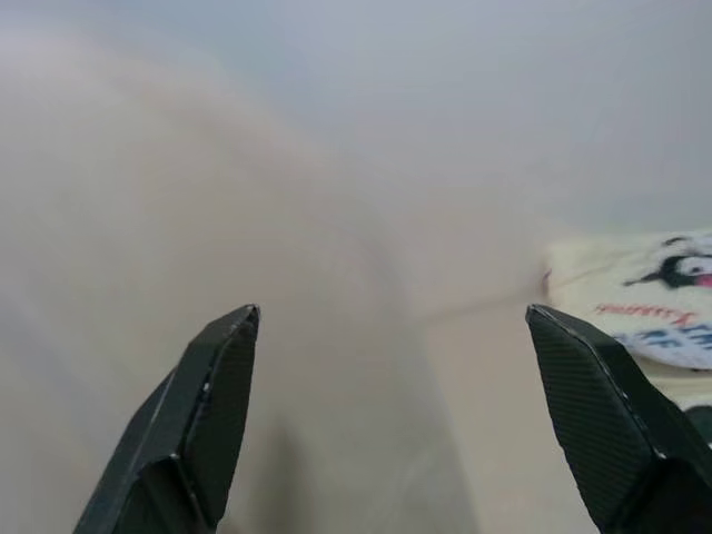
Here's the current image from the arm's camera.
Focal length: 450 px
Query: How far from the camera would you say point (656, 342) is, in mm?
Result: Roughly 676 mm.
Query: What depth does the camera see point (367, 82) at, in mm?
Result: Roughly 842 mm.
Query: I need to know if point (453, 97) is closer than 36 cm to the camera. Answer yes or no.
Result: No.
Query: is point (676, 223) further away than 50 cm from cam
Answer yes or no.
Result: Yes.
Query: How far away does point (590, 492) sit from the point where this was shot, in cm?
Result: Roughly 8.5 cm.
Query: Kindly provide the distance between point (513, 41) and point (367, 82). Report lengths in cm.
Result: Roughly 27.2 cm.
